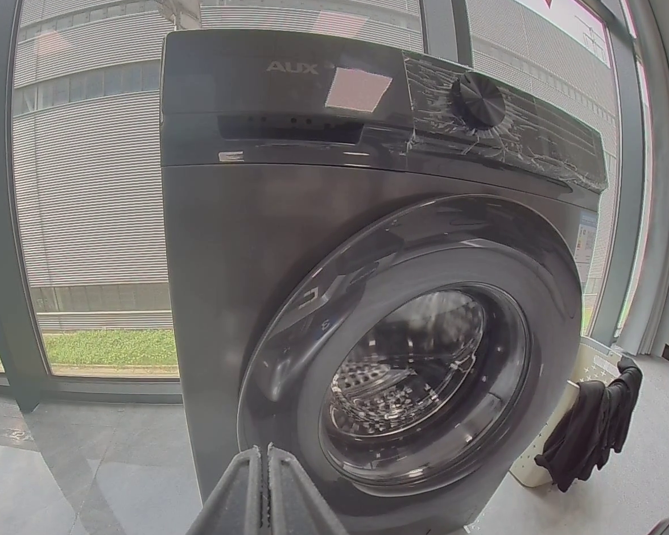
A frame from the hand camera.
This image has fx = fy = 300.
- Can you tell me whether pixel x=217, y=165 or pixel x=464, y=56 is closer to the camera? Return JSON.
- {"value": "pixel x=217, y=165"}
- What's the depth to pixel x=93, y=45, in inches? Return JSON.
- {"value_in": 22.9}
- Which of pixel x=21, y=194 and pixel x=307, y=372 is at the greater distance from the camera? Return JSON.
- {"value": "pixel x=21, y=194"}
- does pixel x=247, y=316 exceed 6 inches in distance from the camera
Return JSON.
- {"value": true}
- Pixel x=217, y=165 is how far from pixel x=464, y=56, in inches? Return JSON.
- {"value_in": 38.0}
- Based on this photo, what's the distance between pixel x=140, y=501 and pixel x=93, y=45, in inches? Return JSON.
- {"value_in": 51.3}
